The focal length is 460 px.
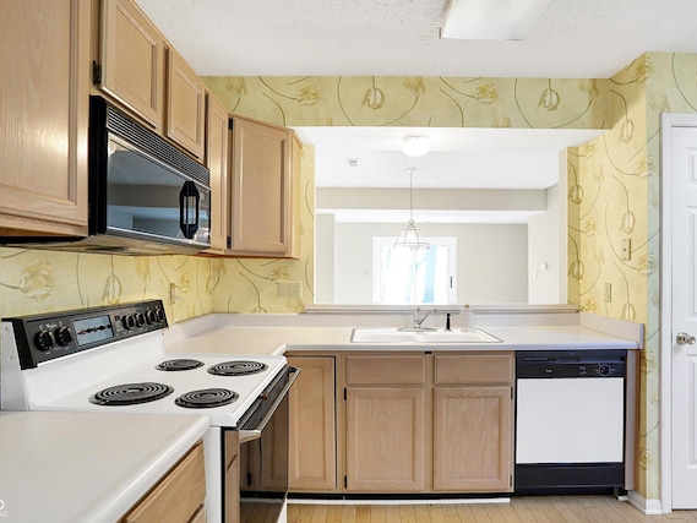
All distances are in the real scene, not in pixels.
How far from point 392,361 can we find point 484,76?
172 centimetres

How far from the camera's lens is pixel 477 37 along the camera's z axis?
82.2 inches

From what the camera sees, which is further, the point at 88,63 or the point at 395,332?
the point at 395,332

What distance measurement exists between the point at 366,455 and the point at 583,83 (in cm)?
243

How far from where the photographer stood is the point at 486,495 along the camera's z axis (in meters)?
2.37

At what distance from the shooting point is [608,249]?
2.64 meters

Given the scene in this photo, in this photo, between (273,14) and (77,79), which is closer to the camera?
(77,79)

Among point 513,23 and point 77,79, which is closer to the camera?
point 77,79

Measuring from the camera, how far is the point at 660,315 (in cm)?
227

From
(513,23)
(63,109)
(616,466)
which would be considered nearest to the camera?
(63,109)

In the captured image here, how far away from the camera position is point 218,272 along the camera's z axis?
2.96 m

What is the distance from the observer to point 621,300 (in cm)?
250

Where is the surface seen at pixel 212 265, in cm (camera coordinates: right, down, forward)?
(-87, 2, 297)

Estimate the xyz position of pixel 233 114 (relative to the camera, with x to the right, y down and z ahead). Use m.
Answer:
(-0.58, -0.75, 2.35)

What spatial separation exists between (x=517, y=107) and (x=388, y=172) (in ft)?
7.38

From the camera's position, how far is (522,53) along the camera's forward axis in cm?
236

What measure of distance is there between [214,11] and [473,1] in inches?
43.8

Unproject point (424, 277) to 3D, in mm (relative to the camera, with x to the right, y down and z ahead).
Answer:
(1364, 285, 8167)

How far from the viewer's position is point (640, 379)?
2329 mm

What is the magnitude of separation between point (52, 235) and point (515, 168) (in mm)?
4361

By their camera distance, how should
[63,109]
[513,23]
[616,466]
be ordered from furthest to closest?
[616,466] > [513,23] > [63,109]

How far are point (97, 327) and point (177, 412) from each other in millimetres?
539

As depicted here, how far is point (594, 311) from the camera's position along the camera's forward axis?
9.20 ft
